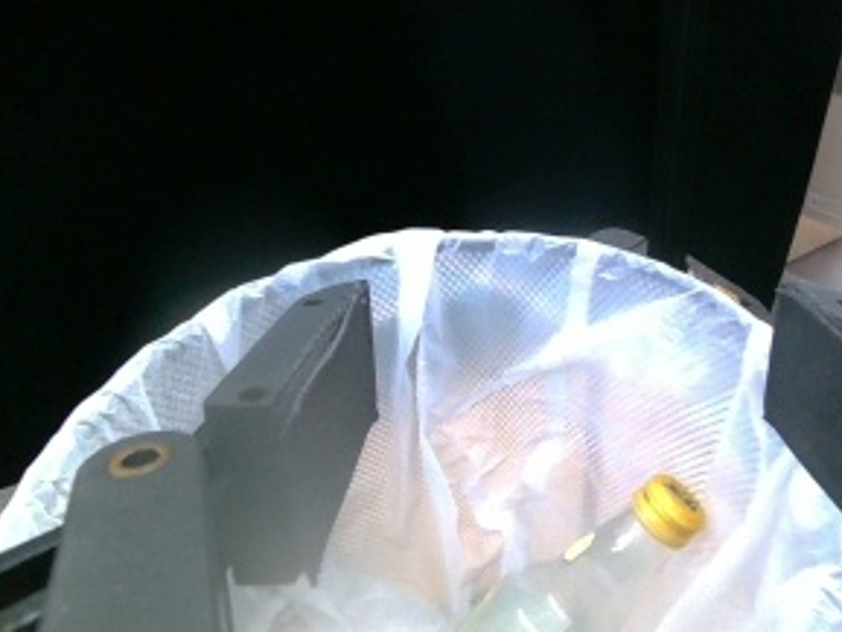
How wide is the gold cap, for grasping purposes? 2.7 cm.
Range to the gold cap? 26.5 cm.
